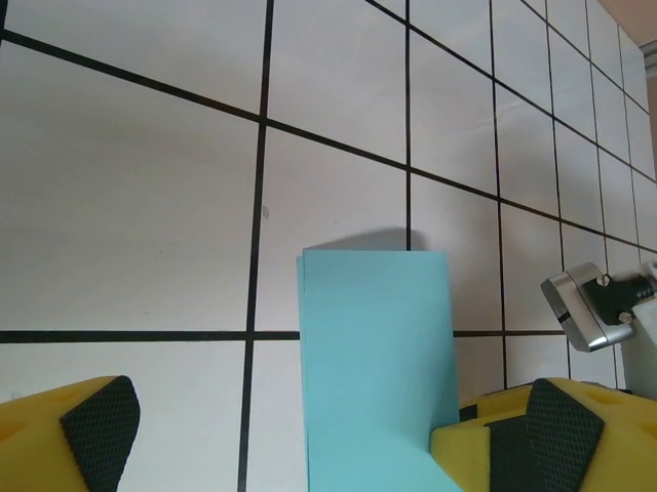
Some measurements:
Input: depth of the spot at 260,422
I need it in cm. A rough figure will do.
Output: 17
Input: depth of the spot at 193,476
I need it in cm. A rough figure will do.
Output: 16
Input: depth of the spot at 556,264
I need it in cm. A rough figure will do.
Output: 35
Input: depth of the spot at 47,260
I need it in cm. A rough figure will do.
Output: 14
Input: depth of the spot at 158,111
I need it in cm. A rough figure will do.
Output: 16
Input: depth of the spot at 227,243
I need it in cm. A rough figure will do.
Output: 17
